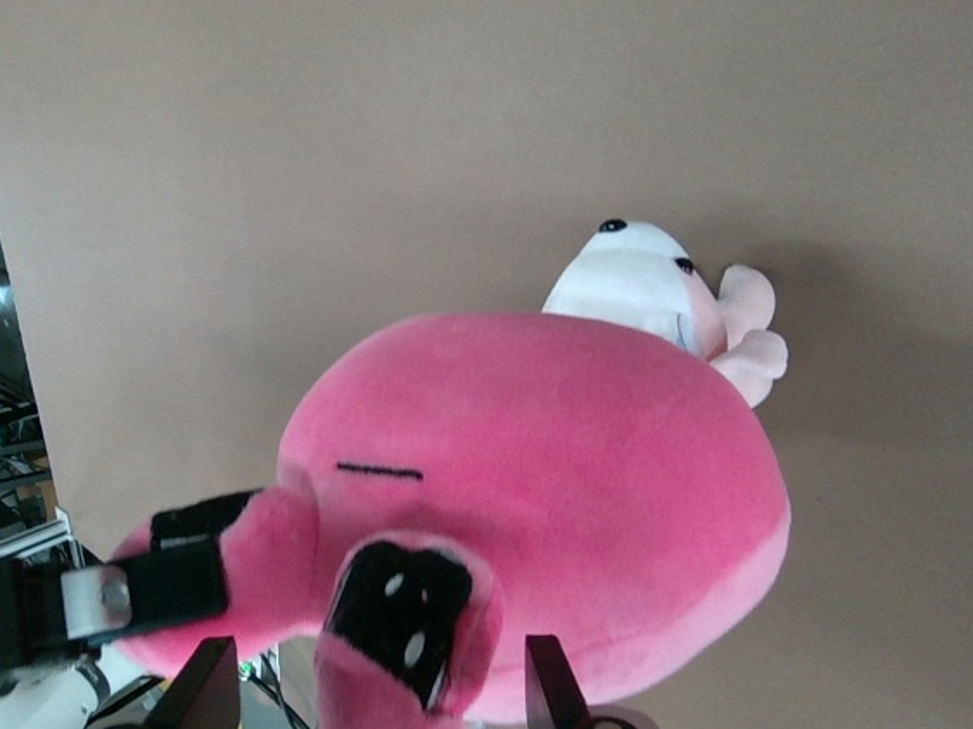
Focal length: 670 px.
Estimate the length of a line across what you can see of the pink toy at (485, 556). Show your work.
Real size ≈ 14.3 cm
Endpoints: (292, 417), (657, 680)
Size in the image = √((657 - 292)² + (680 - 417)²) = 450 px
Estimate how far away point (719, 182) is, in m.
0.44
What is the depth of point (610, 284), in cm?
34.2
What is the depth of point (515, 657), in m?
0.18
